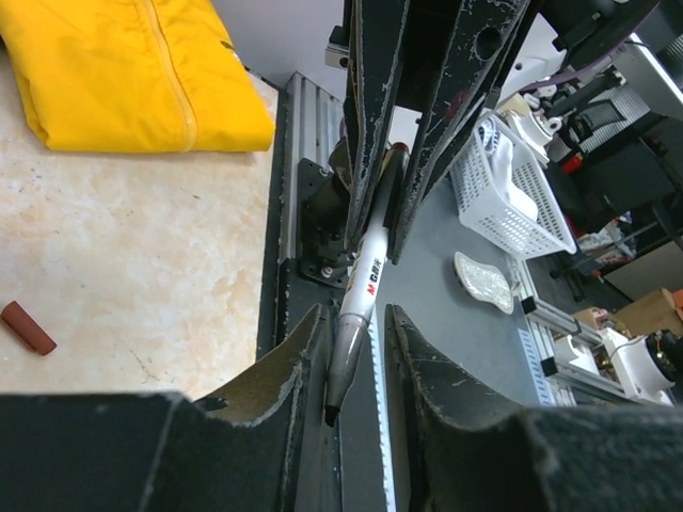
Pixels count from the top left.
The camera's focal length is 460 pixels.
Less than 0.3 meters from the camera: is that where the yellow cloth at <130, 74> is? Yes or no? no
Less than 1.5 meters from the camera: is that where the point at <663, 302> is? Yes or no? no
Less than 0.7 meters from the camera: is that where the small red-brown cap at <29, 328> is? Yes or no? yes
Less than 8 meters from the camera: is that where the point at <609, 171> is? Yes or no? yes
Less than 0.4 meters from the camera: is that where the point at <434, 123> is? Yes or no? yes
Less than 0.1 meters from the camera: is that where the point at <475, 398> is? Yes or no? yes
